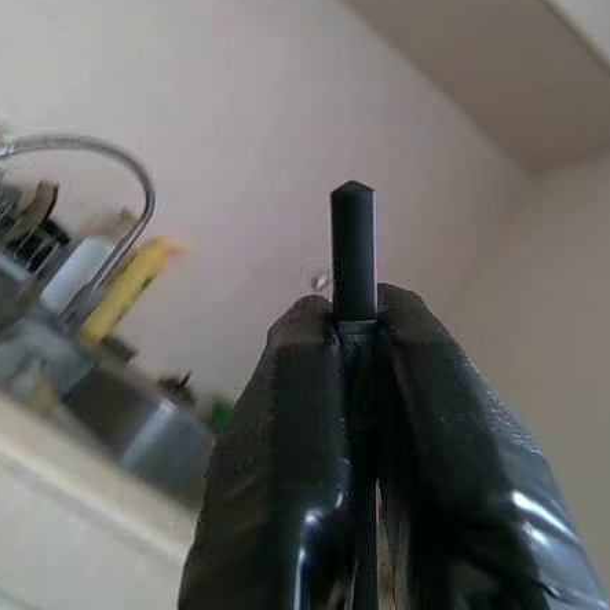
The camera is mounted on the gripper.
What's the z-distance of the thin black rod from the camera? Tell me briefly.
Roughly 8.4cm.
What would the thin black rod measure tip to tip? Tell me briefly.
Looks like 2.1cm.
